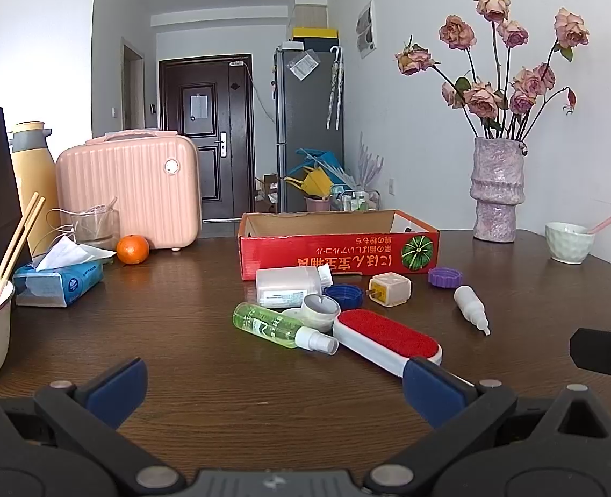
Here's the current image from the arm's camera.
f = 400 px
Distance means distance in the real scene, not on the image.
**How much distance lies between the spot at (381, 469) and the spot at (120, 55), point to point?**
Just about 3.99 m.

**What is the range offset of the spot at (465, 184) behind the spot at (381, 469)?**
My estimate is 1.36 m.

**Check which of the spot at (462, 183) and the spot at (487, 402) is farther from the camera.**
My answer is the spot at (462, 183).

